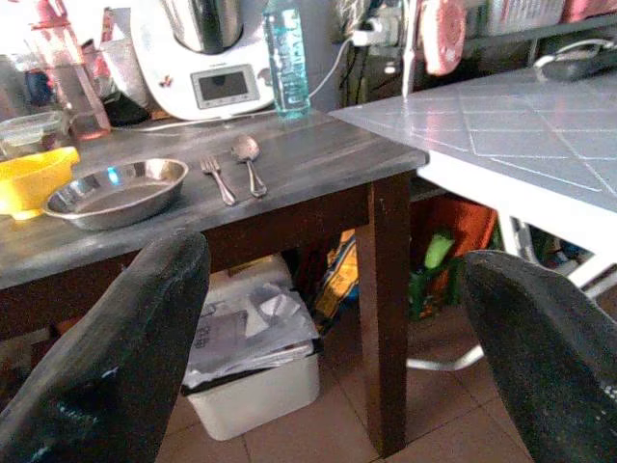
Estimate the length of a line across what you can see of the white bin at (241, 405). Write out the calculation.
Real size ~ 29.1 cm
Edges: (200, 419), (318, 381)
Size in the image = sqrt((318 - 200)**2 + (419 - 381)**2) = 124 px
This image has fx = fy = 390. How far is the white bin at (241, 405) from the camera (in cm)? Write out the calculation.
Distance = focal length * real size / size in the image = 390 * 29.1 / 124 = 91.5 cm
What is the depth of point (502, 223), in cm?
70.7
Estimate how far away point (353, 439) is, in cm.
91.7
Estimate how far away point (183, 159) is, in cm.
60.0
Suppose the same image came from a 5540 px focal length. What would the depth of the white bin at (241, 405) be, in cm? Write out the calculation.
Distance = focal length * real size / size in the image = 5540 * 29.1 / 124 = 1300.1 cm
